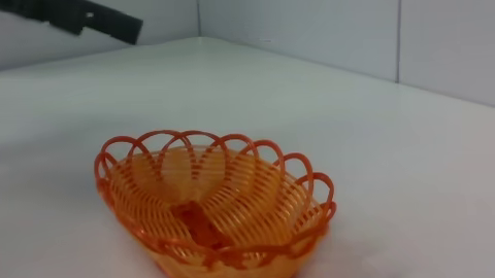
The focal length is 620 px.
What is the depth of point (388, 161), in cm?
48.5
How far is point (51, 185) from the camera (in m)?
0.480
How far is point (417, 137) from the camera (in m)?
0.527
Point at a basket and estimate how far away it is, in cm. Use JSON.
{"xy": [230, 226], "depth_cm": 38.2}
